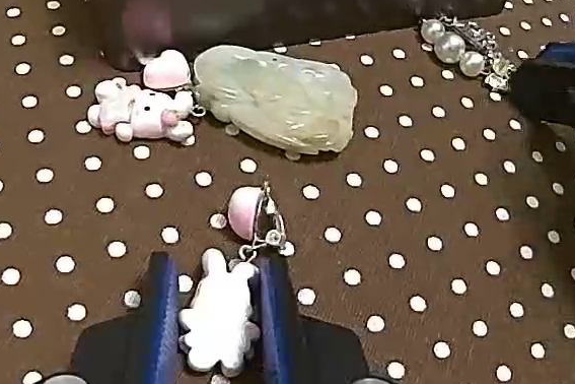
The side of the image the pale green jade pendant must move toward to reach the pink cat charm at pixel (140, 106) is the left.
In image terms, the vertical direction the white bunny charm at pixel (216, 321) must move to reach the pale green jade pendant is up.
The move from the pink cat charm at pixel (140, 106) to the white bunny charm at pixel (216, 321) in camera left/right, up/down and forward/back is 18 mm to the right, 43 mm down and 29 mm back.
